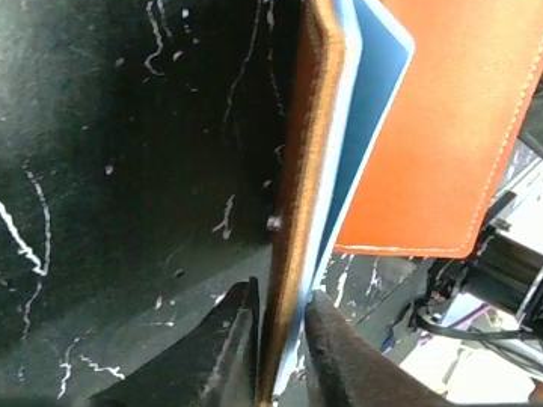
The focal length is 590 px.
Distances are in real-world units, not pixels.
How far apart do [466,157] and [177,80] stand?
10.0cm

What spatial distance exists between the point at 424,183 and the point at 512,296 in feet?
1.13

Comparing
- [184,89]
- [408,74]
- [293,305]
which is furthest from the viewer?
[408,74]

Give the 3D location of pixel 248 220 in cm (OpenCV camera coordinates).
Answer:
(-0.7, 0.6, 19.0)

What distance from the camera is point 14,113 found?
0.349ft

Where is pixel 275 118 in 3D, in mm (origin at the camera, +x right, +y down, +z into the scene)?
(1, -25, 176)

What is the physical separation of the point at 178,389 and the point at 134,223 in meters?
0.07

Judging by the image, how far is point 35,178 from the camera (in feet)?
0.38

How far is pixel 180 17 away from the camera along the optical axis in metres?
0.13

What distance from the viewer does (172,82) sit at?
135mm

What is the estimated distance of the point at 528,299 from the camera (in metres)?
0.48

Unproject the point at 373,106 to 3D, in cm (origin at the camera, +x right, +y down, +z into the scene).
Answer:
(2.1, -2.0, 12.0)

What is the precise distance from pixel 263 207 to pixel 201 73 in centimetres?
6.3

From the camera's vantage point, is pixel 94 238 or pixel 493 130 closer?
pixel 94 238

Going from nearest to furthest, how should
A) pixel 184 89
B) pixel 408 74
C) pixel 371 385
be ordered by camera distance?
pixel 371 385
pixel 184 89
pixel 408 74

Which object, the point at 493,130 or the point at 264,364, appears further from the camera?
the point at 493,130

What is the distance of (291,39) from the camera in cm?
16.5

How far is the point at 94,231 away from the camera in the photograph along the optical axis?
0.446 ft

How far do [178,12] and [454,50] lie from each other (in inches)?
3.25

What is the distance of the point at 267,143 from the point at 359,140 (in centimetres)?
6.1

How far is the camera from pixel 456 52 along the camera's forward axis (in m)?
0.17

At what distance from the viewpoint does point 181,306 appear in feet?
0.59

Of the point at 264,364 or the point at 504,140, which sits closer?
the point at 264,364
